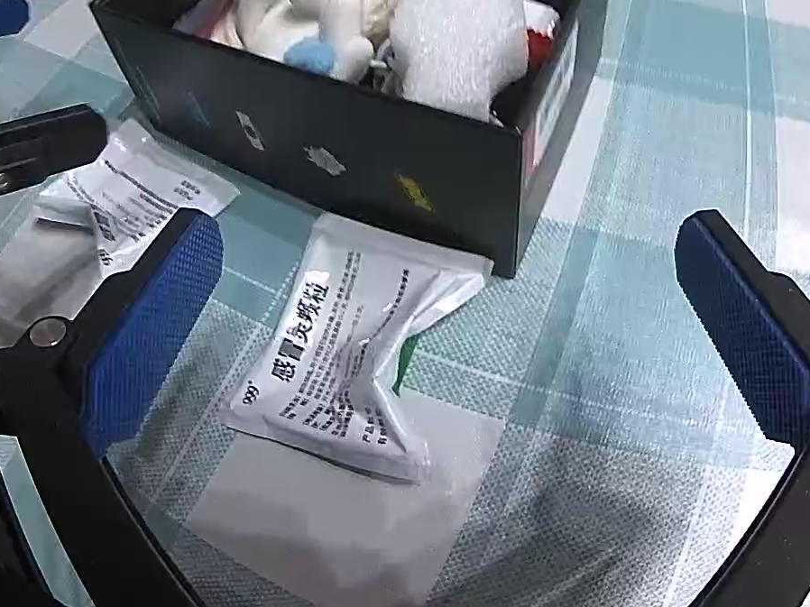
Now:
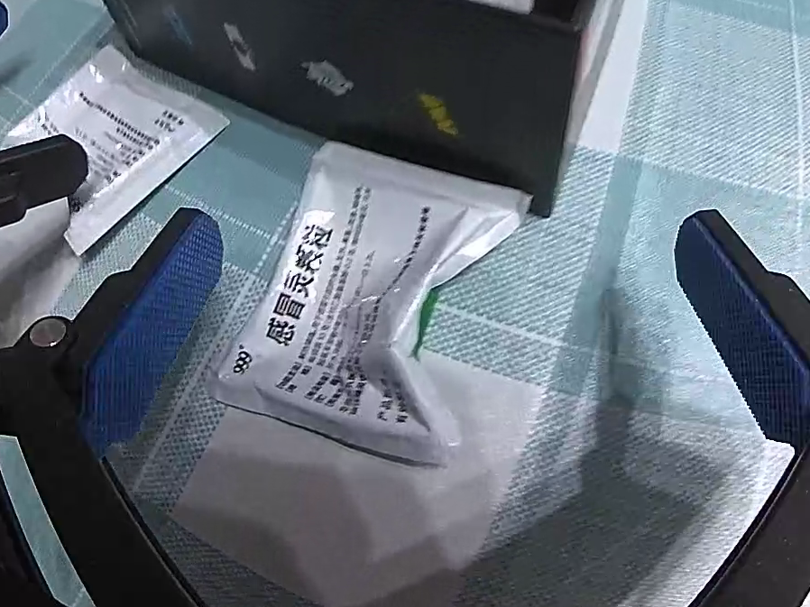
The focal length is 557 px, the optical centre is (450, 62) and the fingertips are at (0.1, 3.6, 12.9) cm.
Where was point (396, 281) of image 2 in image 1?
[380, 329]
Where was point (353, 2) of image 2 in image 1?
[344, 104]
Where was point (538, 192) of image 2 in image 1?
[500, 259]
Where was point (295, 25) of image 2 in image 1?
[297, 118]
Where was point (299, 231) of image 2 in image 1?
[300, 287]
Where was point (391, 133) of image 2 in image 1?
[378, 207]
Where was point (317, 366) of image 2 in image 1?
[313, 399]
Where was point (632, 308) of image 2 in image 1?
[584, 356]
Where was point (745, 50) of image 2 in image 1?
[700, 128]
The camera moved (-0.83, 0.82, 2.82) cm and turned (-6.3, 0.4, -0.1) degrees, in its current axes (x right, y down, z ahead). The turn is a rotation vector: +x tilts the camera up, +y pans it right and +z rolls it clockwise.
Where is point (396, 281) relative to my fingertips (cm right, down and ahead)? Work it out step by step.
Same point in image 1: (380, 329)
Lens distortion: too large to triangulate
Estimated depth ≈ 12.8 cm
Right of the camera ≈ -1.3 cm
Down from the camera ≈ 5.3 cm
From the fingertips = (right, down, depth) - fingertips = (-1.3, 5.3, 12.8) - (0.1, 3.6, 12.9) = (-1.4, 1.7, -0.1) cm
Between the fingers? maybe
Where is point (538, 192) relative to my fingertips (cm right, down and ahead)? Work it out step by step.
Same point in image 1: (500, 259)
Lens distortion: small
With the camera's turn undone = (500, 259) rotated by (6.3, -0.4, 0.1) degrees = (494, 192)
Disparity in x = 494 - 538 = -44 px
Pixels from centre = 494 - 450 = 44 px
Depth = (focal length * move right - pixels from centre * move ahead) / disparity = (557 * (-0.83) - 44 * 2.82) / (-44) = (-462.31 - 124.08) / (-44) = -586.39 / (-44) = 13.3 cm
Right of the camera = (x - centre x) * depth / focal length = (538 - 450) * 13.3 / 557 = 2.1 cm
Down from the camera = (y - centre y) * depth / focal length = (192 - 62) * 13.3 / 557 = 3.1 cm
From the fingertips = (right, down, depth) - fingertips = (2.1, 3.1, 13.3) - (0.1, 3.6, 12.9) = (2.0, -0.5, 0.4) cm
Between the fingers? maybe
